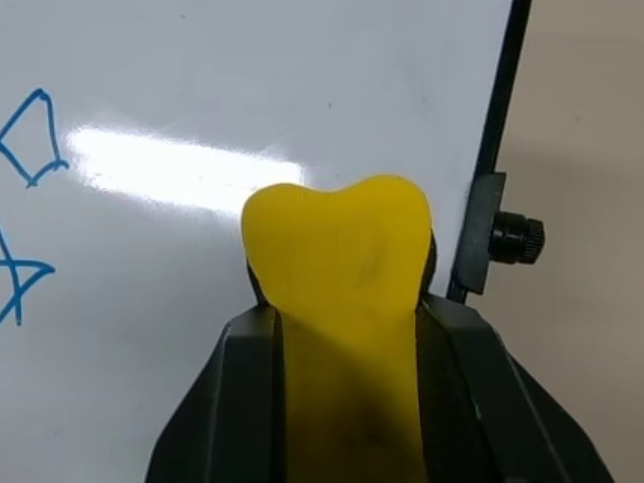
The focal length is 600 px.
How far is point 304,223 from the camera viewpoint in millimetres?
98

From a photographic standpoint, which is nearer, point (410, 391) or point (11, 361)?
point (410, 391)

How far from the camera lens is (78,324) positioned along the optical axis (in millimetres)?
185

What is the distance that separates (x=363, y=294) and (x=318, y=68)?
0.104 metres

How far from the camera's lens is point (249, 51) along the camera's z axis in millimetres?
184

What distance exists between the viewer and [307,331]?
3.72 inches

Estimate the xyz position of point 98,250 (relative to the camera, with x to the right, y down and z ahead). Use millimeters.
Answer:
(-71, 3, 186)

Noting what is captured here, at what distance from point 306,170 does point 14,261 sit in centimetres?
10.3

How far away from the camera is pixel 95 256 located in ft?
0.611

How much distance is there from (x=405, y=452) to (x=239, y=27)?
0.140 m

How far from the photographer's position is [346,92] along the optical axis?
0.177 m

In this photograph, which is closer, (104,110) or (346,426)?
(346,426)

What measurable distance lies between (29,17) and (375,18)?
11.7cm

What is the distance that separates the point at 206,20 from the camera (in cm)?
18.7

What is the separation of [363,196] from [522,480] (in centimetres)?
5.1

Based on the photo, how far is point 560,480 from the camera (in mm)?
62

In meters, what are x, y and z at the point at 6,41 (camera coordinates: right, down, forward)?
(-0.108, -0.069, 0.199)

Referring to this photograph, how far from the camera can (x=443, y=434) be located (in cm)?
8.1

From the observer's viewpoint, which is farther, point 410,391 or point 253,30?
point 253,30

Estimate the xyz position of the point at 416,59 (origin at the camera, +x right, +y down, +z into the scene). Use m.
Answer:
(0.027, -0.052, 0.175)

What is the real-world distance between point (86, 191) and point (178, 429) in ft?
0.458
